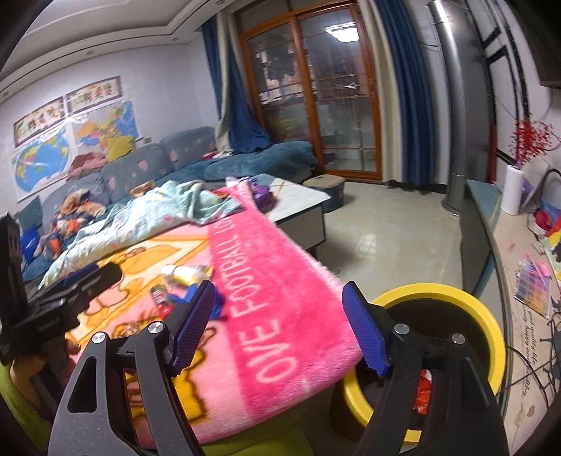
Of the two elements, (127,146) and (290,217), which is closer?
(290,217)

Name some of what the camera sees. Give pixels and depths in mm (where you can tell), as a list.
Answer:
- yellow-rimmed black bin (466, 309)
- grey coffee table (302, 207): 924 mm
- low TV cabinet (509, 248)

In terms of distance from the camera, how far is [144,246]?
0.546m

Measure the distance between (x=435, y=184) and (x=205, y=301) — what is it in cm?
226.6

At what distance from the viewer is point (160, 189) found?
0.705 meters

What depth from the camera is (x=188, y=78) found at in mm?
2704

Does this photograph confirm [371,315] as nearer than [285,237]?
Yes

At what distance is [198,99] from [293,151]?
85.45 inches

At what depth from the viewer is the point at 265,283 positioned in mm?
341

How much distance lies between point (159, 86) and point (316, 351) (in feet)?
12.155

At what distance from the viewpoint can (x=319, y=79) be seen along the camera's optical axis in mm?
2042

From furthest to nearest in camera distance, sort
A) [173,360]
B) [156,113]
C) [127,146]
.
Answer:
[156,113] > [127,146] > [173,360]

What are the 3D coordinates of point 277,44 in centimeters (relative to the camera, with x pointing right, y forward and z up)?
(-1.4, 197.9, 235.4)

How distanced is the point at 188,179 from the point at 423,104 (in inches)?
98.26

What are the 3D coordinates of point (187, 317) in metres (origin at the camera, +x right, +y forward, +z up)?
(-0.040, 0.082, -0.038)

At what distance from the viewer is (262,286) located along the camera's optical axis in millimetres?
335

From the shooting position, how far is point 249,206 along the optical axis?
25.29 inches

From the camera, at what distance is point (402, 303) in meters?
0.316
